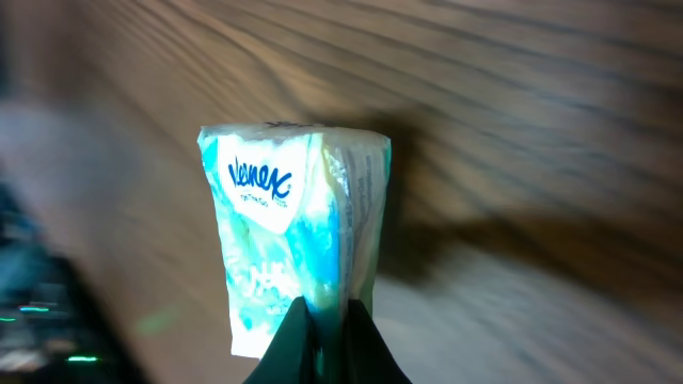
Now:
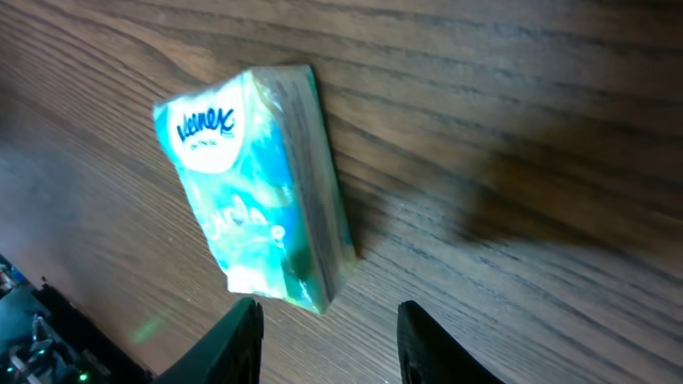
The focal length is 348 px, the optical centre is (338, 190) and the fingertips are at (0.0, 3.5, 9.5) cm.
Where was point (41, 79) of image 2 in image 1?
[130, 66]
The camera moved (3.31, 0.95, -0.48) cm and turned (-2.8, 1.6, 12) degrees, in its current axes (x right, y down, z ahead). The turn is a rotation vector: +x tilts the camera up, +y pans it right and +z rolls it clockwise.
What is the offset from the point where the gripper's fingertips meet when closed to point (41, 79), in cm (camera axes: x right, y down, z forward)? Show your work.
Same point in image 1: (130, 66)
Lens distortion: small
Corrected for the turn = (130, 66) rotated by (2.8, -1.6, -12) degrees = (89, 93)
Parallax in x = 89 - 41 = 48 px
Pixels from centre = 89 - 338 = -249 px
Depth = (focal length * move right - pixels from centre * move ahead) / parallax = (348 * 3.31 - (-249) * (-0.48)) / 48 = (1151.88 - 119.52) / 48 = 1032.36 / 48 = 21.5 cm
Right of the camera ~ -18.6 cm
Down from the camera ~ -7.0 cm
From the fingertips = (right, down, depth) - fingertips = (-18.6, -7.0, 21.5) - (0.0, 3.5, 9.5) = (-18.6, -10.5, 12.0) cm
Between the fingers? no
